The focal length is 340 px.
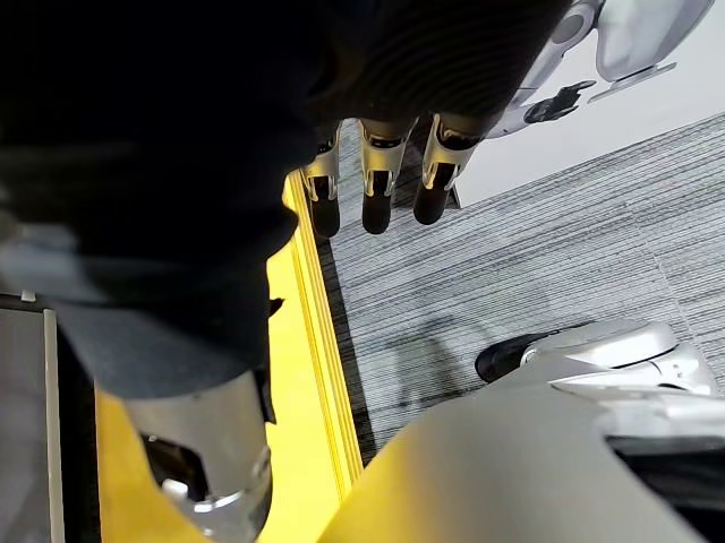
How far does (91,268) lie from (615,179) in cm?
67.5

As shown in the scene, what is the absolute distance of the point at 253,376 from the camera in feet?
0.243

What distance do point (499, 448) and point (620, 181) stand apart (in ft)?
2.031

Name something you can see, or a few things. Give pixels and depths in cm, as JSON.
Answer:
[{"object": "grey floor", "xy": [510, 260], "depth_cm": 57.6}]

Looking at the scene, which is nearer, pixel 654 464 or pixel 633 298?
pixel 654 464

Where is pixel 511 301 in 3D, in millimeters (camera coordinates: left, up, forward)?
(-264, -28, 567)

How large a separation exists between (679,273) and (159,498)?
30.49 inches

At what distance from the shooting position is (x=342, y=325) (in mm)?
685

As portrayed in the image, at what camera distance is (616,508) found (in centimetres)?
6.6

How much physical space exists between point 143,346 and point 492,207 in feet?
2.048

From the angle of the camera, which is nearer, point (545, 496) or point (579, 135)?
point (545, 496)

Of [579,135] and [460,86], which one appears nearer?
[460,86]

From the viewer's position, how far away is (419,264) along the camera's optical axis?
63.8 cm

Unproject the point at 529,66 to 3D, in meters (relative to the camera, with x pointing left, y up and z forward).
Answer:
(-0.038, 0.047, 0.074)

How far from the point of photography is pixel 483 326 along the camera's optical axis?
579mm

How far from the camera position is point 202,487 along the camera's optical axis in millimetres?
82

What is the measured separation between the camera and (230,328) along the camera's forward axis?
0.065 m

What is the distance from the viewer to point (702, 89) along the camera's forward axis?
0.443 metres
